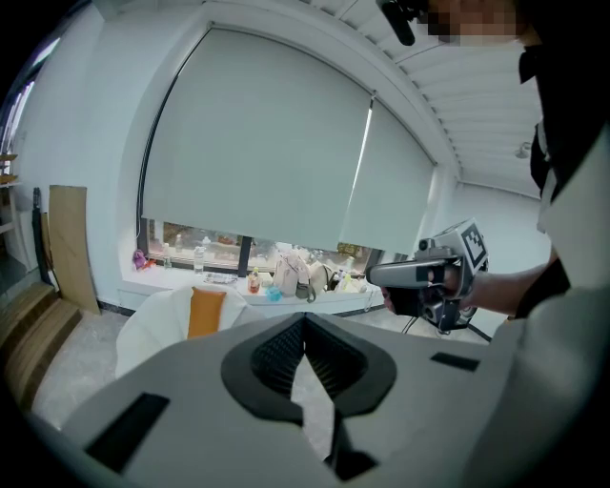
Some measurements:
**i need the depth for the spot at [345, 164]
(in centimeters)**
123 centimeters or so.

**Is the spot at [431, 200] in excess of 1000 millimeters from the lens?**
yes

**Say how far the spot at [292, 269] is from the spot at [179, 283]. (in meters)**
About 0.88 meters.

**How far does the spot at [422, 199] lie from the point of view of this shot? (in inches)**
It's 75 inches away.

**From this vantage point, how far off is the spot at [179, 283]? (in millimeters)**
842 millimeters.

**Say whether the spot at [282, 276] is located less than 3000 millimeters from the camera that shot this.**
yes

